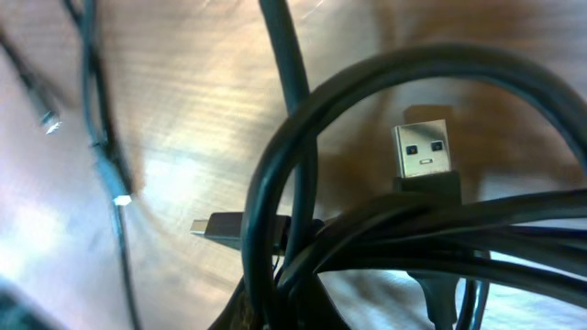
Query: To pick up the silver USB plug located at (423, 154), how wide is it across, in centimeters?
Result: 1.3 centimeters
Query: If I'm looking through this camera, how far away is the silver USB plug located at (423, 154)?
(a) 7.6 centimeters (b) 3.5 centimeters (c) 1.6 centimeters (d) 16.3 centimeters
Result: (a)
